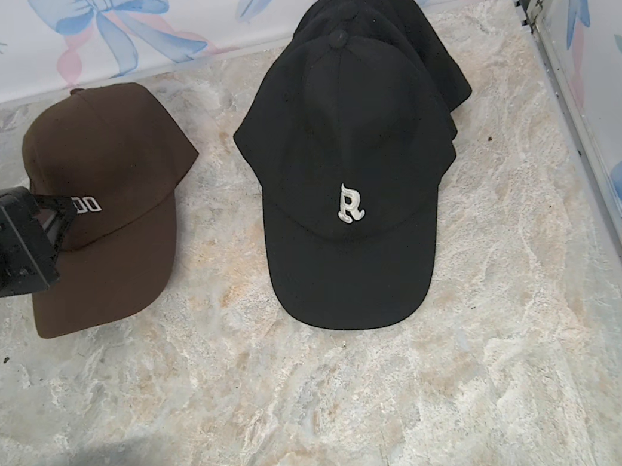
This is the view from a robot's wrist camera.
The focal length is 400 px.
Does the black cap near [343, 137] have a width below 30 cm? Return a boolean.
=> True
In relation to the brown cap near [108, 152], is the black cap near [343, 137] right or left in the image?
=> Right
